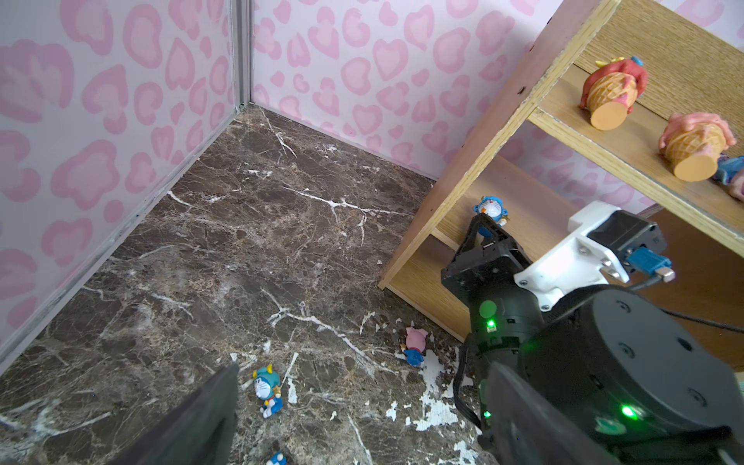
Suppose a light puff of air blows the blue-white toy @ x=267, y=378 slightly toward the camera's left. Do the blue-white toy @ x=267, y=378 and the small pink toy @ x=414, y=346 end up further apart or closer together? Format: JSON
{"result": "further apart"}
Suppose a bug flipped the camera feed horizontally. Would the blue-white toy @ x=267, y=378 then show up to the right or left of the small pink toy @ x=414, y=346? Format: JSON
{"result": "right"}
